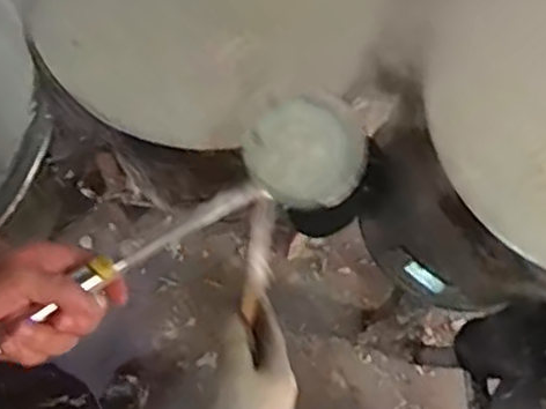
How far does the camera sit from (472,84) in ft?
2.582

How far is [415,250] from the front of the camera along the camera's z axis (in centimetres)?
103.4

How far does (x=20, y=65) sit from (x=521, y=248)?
2.272ft

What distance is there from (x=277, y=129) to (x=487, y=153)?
0.884 ft

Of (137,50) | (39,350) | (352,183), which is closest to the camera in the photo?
(39,350)

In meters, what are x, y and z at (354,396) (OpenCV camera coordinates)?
(0.173, 0.410, 1.531)

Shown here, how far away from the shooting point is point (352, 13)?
29.40 inches

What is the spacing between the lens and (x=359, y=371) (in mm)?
1534

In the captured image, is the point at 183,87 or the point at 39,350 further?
the point at 183,87

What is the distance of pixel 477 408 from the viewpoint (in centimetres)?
119.3

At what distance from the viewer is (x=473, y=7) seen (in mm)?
809

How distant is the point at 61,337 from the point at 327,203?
239 millimetres

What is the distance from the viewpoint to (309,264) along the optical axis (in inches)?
61.30

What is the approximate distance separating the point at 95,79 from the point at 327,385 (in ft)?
3.235

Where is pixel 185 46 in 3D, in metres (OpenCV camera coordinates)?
(-0.089, -0.161, 0.727)

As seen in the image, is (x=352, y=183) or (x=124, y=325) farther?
(x=124, y=325)

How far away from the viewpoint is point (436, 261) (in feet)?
3.346

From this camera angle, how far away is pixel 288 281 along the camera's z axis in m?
1.533

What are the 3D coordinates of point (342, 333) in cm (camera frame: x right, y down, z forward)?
(14.9, 27.6, 153.7)

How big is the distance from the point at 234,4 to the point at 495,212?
33.5cm

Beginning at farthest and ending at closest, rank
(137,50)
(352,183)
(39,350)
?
(137,50), (352,183), (39,350)

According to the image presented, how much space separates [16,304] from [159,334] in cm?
111.5
